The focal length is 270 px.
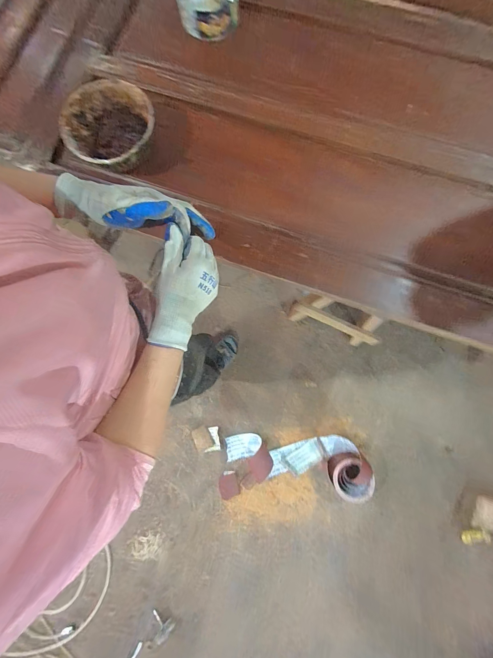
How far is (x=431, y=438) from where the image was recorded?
127.5cm

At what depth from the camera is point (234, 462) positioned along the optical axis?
1.273 metres

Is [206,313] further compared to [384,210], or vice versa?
[206,313]

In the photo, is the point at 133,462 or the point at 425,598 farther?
the point at 425,598

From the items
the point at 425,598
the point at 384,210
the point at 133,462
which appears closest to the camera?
the point at 133,462

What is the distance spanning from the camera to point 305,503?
1.243 meters

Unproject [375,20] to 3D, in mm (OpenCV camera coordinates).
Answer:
(330, -791, 689)

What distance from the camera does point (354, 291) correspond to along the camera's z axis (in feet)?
2.030

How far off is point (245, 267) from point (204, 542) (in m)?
1.273

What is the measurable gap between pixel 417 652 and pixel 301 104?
82.99 inches

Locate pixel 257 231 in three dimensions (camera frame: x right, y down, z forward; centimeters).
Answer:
(2.8, -23.9, 66.0)

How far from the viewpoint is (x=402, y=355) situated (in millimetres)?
1324

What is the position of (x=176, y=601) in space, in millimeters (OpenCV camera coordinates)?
(-304, 1183, 1165)

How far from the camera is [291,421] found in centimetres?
129.5

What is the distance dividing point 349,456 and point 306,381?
0.369 meters

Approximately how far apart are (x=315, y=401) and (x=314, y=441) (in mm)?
184

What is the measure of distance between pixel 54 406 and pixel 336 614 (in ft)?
5.750

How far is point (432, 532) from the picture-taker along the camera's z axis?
46.82 inches

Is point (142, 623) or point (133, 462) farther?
point (142, 623)

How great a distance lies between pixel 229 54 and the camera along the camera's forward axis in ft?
2.543

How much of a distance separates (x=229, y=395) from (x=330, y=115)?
113.1cm

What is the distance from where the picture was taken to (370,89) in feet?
2.296

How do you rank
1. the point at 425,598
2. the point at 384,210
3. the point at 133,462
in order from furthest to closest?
the point at 425,598
the point at 384,210
the point at 133,462
